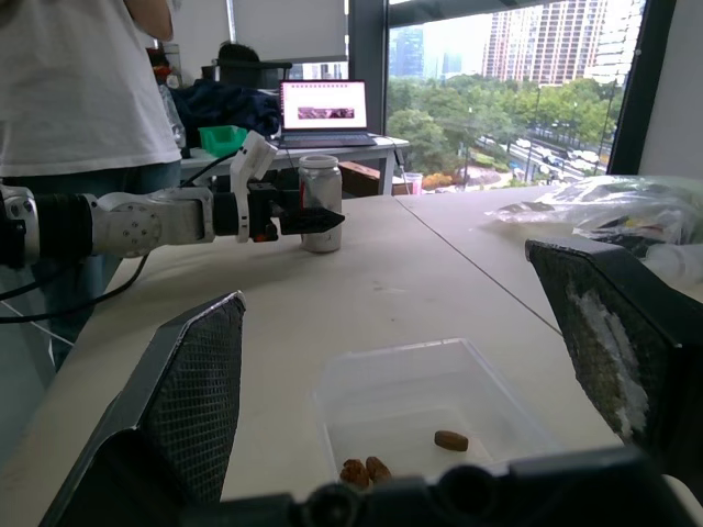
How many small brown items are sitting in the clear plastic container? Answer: Three
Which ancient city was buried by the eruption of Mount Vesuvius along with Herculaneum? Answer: Pompeii was buried along with Herculaneum in AD 79.
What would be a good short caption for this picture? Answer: Robot arms at work beside a city window
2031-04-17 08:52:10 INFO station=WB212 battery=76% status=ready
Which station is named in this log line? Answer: WB212
Which is the closer of the two, the point at x=97, y=338 or the point at x=163, y=232? Answer: the point at x=97, y=338
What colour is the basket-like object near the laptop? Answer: Green
